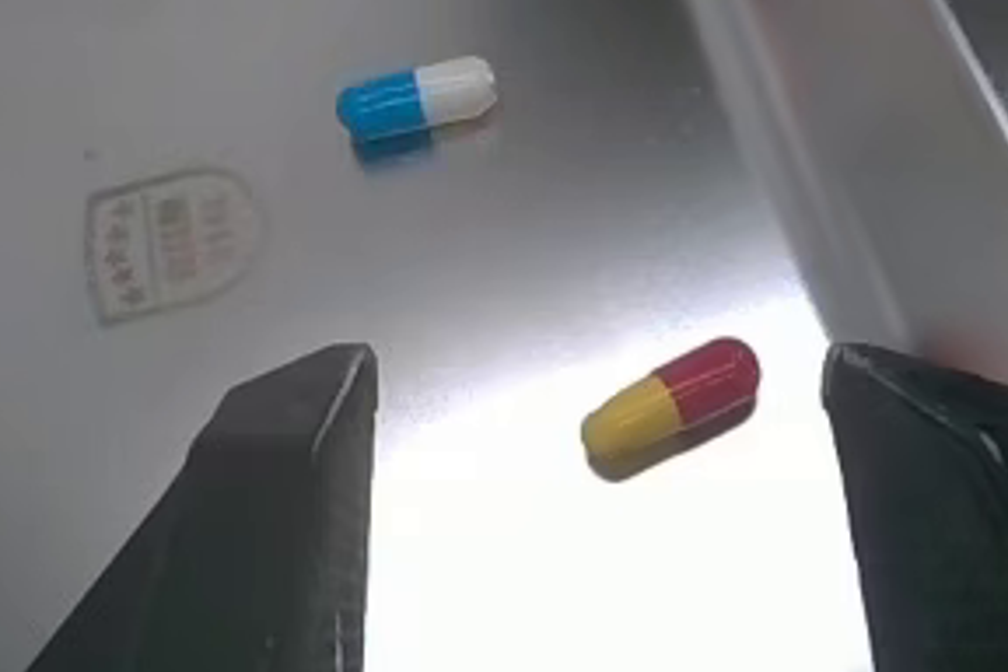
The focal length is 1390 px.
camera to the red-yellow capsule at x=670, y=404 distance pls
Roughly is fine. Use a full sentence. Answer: Relative to the camera, the red-yellow capsule at x=670, y=404 sits at a depth of 0.14 m.
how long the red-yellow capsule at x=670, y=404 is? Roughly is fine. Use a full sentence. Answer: The real-world length of the red-yellow capsule at x=670, y=404 comes to approximately 0.02 m.
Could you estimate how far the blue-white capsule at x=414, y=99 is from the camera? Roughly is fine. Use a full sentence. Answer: The blue-white capsule at x=414, y=99 sits 0.17 m from the camera.
